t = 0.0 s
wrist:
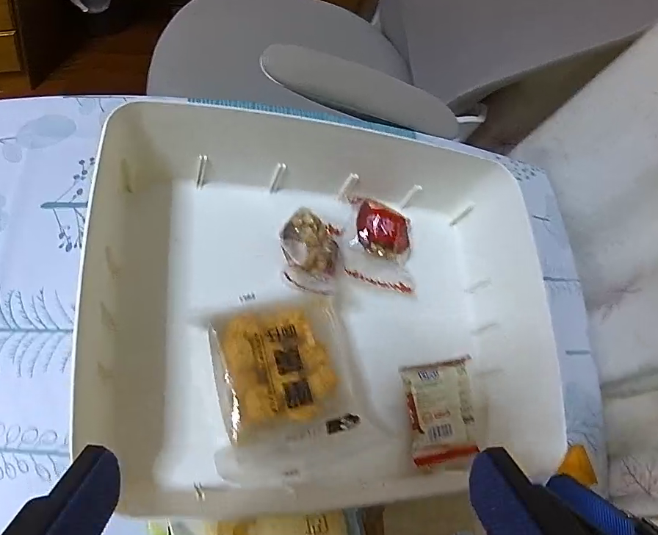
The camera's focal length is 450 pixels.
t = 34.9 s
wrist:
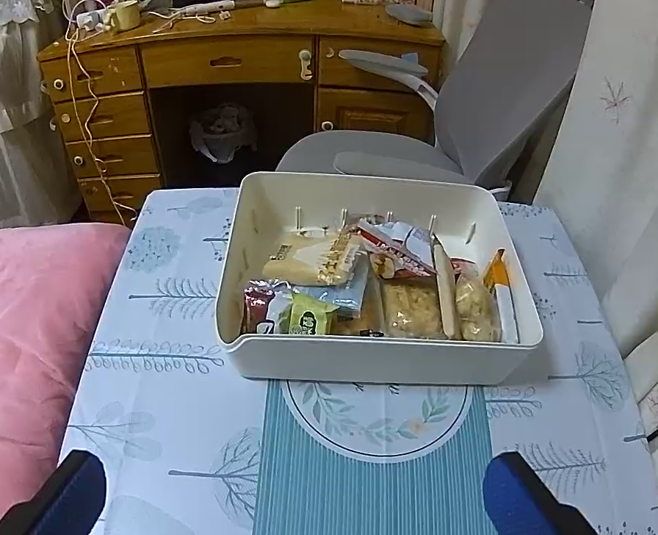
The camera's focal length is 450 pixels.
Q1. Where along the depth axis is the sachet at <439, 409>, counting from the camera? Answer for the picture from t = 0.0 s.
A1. approximately 12.9 in

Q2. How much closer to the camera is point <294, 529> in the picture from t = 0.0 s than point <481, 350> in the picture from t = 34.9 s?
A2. 6.0 in

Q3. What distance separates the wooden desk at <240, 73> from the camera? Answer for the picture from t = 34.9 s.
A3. approximately 45.8 in

